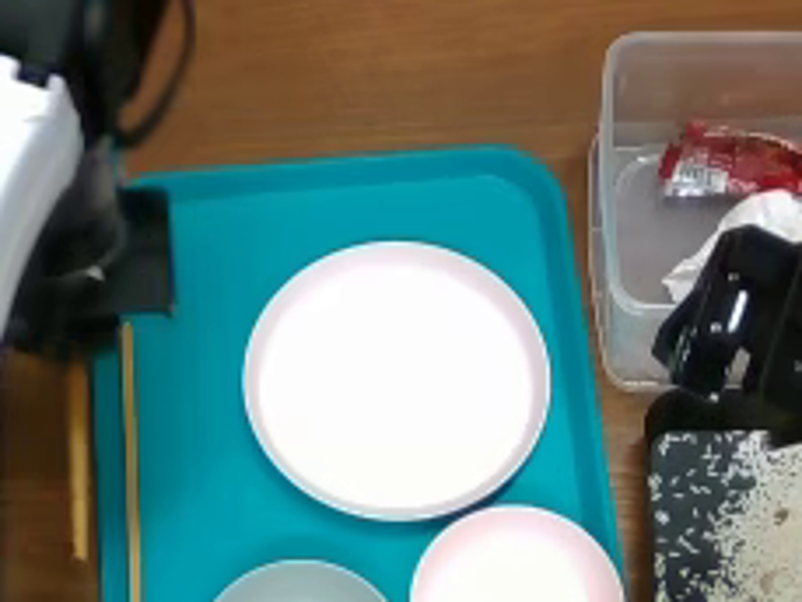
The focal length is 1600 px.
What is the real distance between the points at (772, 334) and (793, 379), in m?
0.019
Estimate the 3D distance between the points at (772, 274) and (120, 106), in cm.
26.1
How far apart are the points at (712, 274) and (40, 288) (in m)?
0.284
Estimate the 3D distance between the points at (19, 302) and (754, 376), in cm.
31.6
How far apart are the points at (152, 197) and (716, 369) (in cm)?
26.9
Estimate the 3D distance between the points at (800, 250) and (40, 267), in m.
0.310
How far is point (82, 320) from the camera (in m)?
0.729
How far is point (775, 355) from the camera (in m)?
0.607
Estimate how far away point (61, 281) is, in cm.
69.0
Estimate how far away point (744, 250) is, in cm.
62.6
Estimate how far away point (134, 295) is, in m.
0.713
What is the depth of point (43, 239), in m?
0.668
